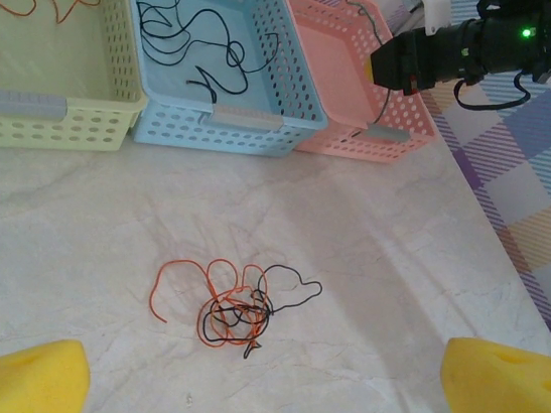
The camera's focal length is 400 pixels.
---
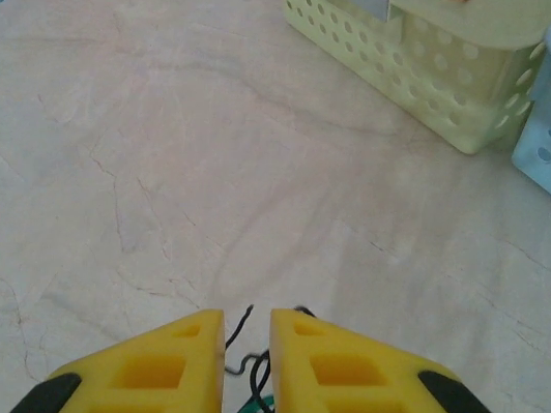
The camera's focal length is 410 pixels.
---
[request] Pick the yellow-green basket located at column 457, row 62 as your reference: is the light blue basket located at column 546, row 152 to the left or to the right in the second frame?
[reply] right
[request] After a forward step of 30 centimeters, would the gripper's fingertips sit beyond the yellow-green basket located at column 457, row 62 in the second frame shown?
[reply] yes
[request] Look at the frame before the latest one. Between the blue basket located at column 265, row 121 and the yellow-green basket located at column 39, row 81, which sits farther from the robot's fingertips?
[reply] the yellow-green basket
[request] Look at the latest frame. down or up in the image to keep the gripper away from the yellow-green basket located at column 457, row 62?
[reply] down
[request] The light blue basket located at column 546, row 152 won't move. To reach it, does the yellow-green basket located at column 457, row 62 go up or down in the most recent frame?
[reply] down
